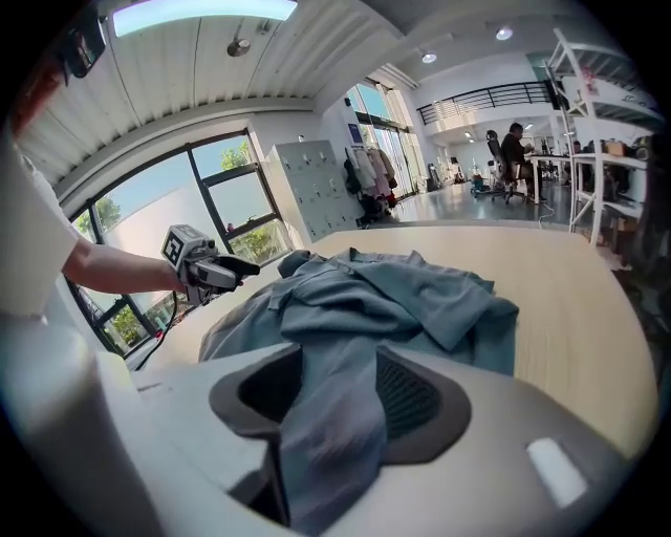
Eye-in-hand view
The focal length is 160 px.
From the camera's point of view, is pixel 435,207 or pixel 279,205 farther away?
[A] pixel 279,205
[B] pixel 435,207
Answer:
B
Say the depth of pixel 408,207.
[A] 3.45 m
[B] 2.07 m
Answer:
A
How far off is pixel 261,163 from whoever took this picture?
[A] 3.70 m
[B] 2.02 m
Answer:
B
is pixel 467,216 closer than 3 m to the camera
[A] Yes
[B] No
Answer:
A
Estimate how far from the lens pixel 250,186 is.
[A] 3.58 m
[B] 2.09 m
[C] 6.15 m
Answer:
B
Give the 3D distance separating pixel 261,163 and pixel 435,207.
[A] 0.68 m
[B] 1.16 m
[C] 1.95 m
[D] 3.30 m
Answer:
D
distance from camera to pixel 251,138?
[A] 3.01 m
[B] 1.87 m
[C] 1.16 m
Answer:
B
